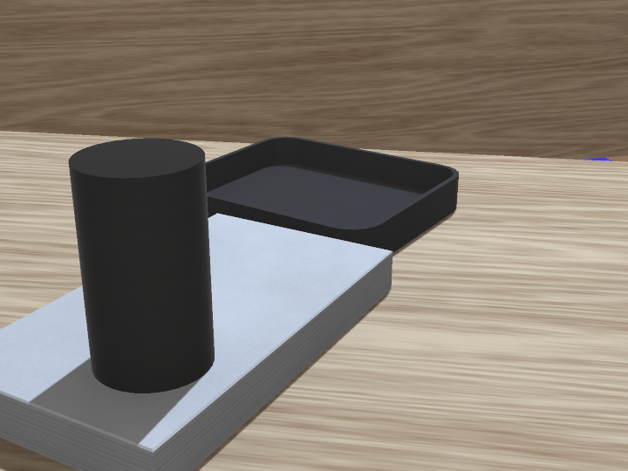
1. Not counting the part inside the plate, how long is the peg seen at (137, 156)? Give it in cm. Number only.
6.0
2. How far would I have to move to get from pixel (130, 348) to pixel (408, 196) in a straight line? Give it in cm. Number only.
21.2
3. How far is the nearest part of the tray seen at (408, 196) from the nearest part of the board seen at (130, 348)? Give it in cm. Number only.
0.7
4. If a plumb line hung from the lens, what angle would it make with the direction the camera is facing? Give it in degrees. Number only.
68
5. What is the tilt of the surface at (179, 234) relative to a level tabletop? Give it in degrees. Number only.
90
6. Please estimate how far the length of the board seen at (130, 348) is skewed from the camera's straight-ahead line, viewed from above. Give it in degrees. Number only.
29
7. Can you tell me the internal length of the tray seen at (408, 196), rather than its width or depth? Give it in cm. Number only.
10.4
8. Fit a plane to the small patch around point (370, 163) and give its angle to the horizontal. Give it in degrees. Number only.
90
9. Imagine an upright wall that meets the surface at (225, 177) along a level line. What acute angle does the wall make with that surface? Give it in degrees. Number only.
0
